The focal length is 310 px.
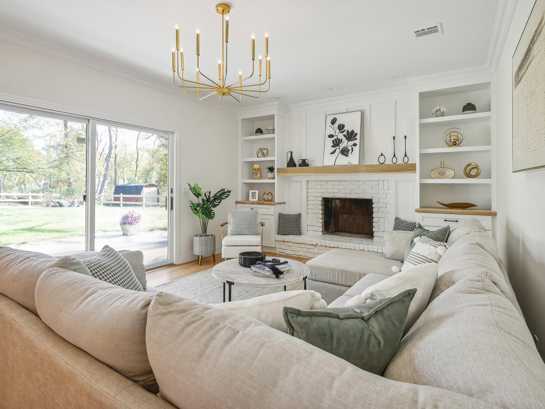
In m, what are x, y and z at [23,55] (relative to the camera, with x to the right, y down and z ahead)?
(-2.43, -1.45, 2.96)

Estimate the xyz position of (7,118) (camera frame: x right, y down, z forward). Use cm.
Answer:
(-260, -84, 298)

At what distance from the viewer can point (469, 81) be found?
3.89 m

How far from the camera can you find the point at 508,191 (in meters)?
2.76

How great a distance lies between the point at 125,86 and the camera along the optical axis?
153 inches

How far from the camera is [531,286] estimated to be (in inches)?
68.9

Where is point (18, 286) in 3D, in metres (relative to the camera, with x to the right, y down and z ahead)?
(-1.03, 0.33, 1.24)

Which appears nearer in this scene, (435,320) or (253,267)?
(435,320)

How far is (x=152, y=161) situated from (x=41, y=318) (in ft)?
11.6

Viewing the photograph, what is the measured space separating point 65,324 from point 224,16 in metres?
2.56

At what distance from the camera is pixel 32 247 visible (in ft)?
10.5

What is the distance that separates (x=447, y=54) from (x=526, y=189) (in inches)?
83.0

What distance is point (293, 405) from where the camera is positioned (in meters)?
0.54

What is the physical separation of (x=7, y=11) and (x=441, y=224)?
4.99 metres

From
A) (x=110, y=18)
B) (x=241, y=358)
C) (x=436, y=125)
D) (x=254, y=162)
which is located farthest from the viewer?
(x=254, y=162)

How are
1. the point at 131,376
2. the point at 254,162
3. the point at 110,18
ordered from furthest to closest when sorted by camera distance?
the point at 254,162 > the point at 110,18 > the point at 131,376

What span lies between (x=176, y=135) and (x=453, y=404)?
15.1 ft

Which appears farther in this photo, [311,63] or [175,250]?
[175,250]

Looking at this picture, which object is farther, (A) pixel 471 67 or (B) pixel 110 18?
(A) pixel 471 67

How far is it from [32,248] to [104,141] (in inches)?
56.4

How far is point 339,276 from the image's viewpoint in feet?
9.23

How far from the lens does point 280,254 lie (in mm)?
5257

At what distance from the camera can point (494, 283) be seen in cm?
108
